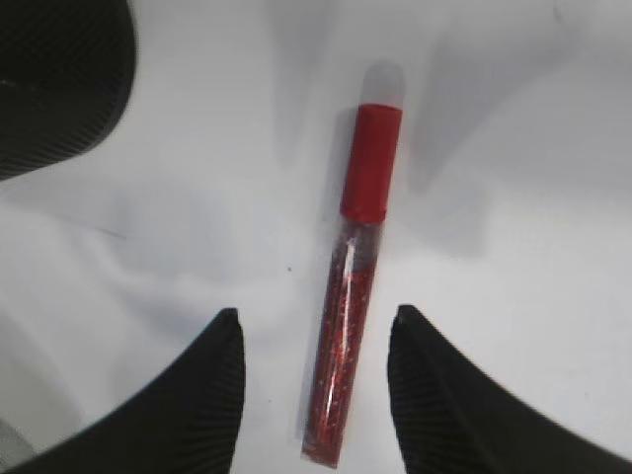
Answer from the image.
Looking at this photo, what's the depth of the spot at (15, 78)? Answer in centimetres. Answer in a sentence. Measured from the camera, the spot at (15, 78) is 10.8 cm away.
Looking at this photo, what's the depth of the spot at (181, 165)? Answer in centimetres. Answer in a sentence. Measured from the camera, the spot at (181, 165) is 16.1 cm away.
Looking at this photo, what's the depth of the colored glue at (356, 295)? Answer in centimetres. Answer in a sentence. Measured from the camera, the colored glue at (356, 295) is 15.2 cm away.
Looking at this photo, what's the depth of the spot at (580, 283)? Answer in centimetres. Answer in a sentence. Measured from the camera, the spot at (580, 283) is 14.5 cm away.
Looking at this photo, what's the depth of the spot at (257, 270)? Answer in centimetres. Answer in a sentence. Measured from the camera, the spot at (257, 270) is 16.8 cm away.
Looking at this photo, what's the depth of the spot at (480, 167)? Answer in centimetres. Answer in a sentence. Measured from the camera, the spot at (480, 167) is 14.0 cm away.
